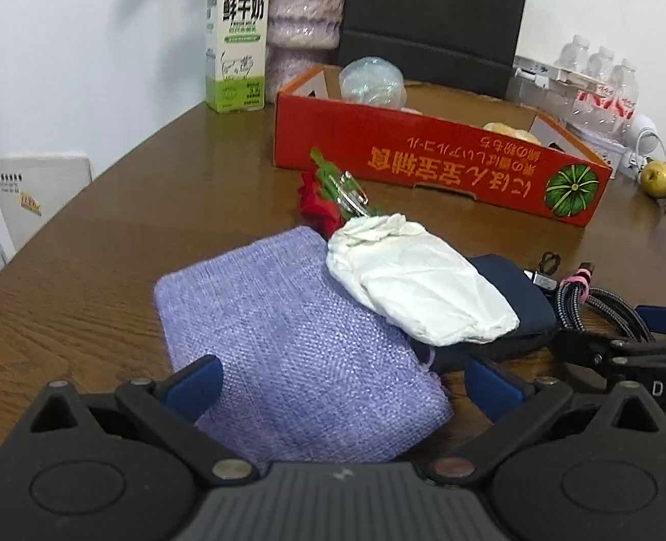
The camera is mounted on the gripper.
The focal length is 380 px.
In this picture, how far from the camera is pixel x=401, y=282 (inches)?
6.2
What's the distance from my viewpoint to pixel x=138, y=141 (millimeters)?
687
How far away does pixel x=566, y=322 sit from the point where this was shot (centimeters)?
18.8
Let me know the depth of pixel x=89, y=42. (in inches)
21.6
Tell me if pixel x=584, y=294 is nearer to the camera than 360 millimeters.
Yes
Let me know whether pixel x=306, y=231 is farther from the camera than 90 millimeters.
Yes
